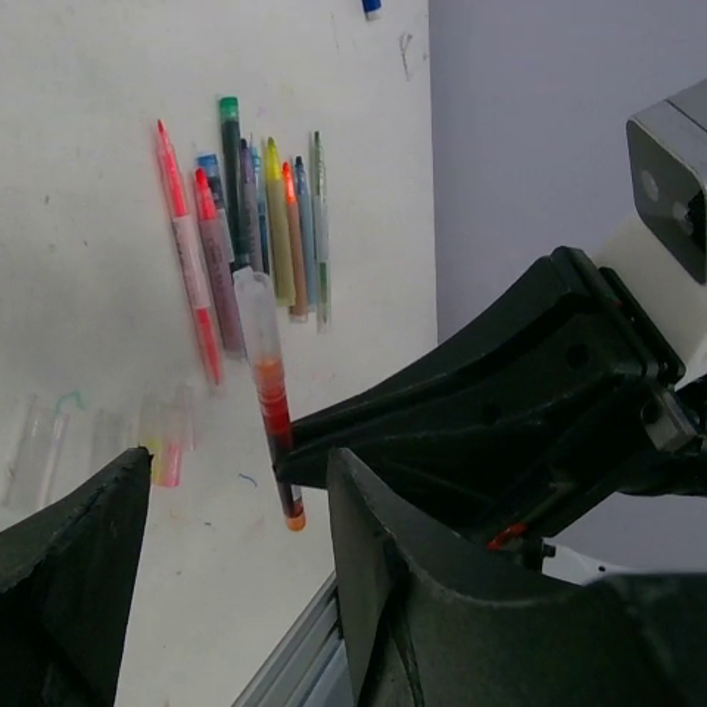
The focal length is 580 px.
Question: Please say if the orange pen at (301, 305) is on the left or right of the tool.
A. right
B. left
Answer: A.

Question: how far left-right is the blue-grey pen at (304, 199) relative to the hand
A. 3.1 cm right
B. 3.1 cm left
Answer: A.

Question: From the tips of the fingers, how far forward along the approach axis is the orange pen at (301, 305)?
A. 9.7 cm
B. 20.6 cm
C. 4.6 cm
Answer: B.

